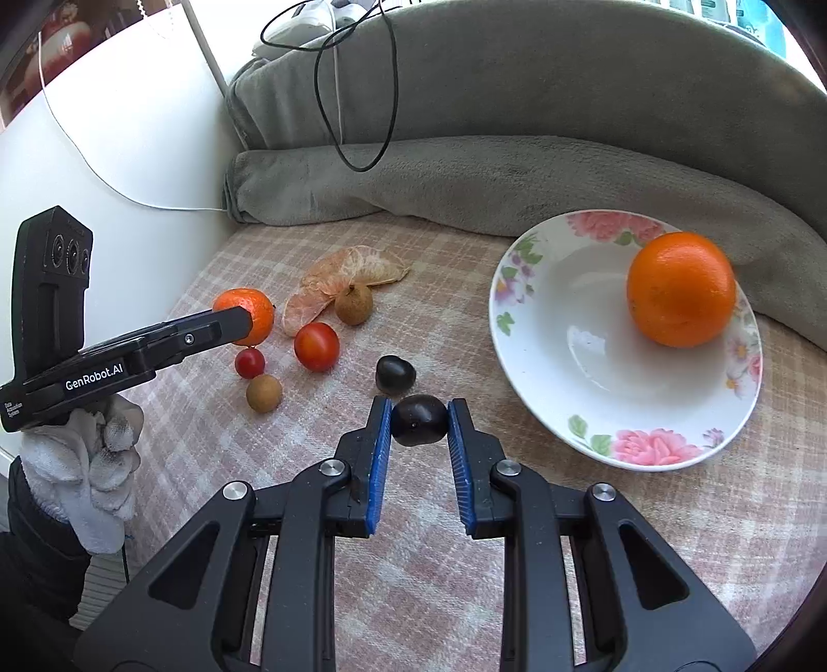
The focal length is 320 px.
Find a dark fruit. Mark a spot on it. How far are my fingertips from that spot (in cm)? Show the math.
Where the fingertips would meet: at (418, 414), depth ≈ 12.9 cm
Dark fruit: at (420, 416), depth ≈ 11.0 cm
Forward = object depth - fingertip depth = 11.0 - 12.9 = -1.9 cm
Right of the fingertips ≈ 0.1 cm
Down from the fingertips ≈ -0.5 cm
Straight-line distance = sqrt(forward^2 + right^2 + down^2) = sqrt((-1.9)^2 + 0.1^2 + (-0.5)^2) = 2.0 cm
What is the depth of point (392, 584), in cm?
11.9
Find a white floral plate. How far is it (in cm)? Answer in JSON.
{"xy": [639, 405], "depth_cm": 13.4}
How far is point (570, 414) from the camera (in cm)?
13.0
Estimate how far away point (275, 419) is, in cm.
19.7
